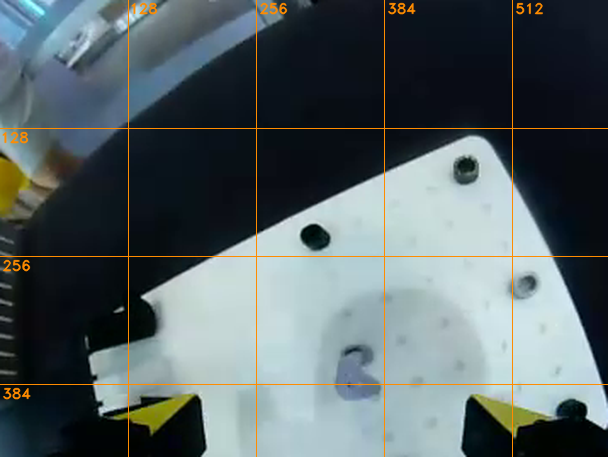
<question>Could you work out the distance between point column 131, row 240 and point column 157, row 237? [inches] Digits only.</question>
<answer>1.2</answer>
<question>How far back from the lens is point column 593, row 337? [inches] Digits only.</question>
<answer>4.6</answer>
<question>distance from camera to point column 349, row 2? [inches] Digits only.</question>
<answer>9.7</answer>
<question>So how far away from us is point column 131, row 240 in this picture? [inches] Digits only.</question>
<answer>9.8</answer>
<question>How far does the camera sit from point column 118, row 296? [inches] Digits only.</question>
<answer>9.4</answer>
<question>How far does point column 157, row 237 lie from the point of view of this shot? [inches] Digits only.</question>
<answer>9.3</answer>
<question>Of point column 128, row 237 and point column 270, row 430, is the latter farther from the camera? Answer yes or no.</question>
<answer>No</answer>
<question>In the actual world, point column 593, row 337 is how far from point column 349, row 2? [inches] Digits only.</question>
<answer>11.0</answer>
